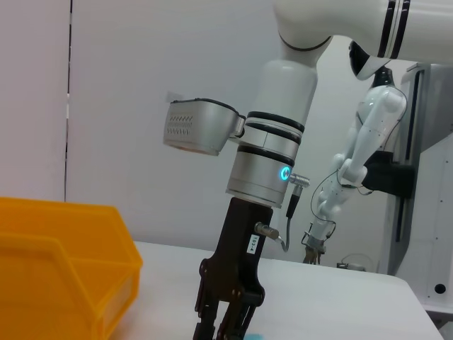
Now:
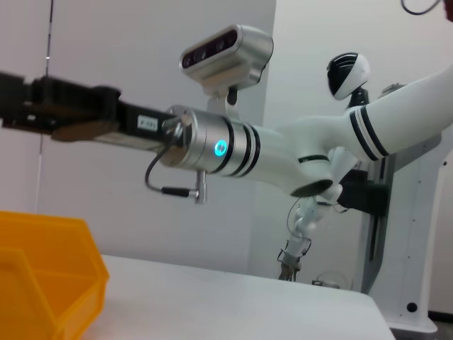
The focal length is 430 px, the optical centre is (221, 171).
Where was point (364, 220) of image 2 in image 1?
[390, 201]
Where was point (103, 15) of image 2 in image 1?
[124, 0]
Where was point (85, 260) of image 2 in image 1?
[119, 247]
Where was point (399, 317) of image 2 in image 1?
[427, 299]
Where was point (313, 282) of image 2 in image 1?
[338, 264]
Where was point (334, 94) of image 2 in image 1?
[357, 74]
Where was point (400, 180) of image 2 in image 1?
[427, 160]
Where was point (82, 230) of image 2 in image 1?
[114, 218]
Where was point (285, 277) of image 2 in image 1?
[309, 260]
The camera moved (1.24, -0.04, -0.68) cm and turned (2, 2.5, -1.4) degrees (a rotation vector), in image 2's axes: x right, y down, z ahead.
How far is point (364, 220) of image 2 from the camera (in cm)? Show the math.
In image 1: (390, 201)
Lens distortion: small
Without the rotation = (390, 201) rotated by (-2, -2.5, 1.4) degrees = (368, 219)
Parallax in x = 368 - 364 = 4 px, too small to triangulate
Depth ≈ 200.0 cm
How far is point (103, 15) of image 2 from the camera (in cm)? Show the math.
In image 1: (124, 0)
Lens distortion: small
Without the rotation = (124, 0) rotated by (-2, -2.5, 1.4) degrees = (110, 13)
Parallax in x = 110 - 103 = 7 px, too small to triangulate
Depth ≈ 77.0 cm
